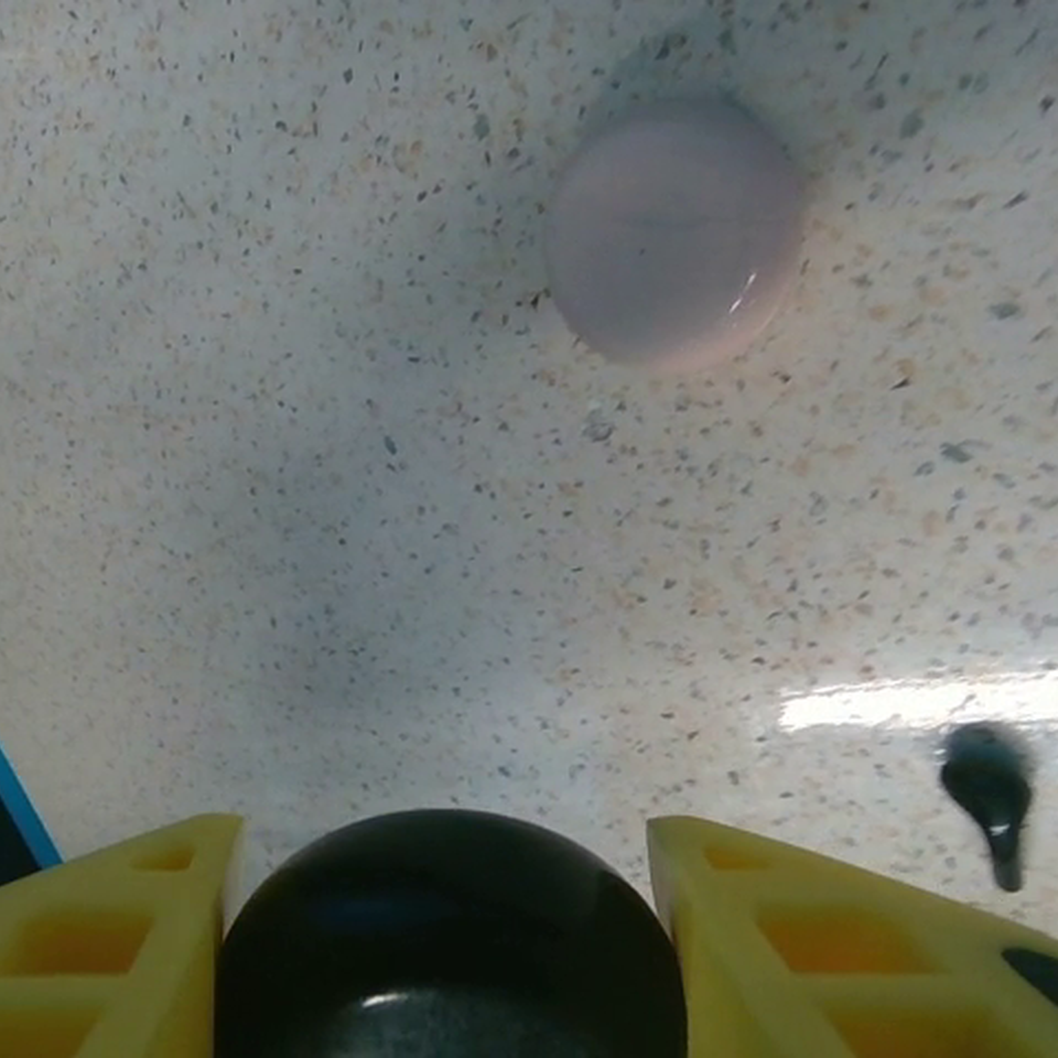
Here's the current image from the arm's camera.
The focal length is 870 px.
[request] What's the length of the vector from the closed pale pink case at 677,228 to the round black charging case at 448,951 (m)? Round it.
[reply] ~0.13 m
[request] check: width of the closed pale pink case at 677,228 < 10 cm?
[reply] Yep
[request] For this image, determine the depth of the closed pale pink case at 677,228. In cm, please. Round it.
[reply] ~15 cm
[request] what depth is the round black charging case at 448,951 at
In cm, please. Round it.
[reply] ~7 cm
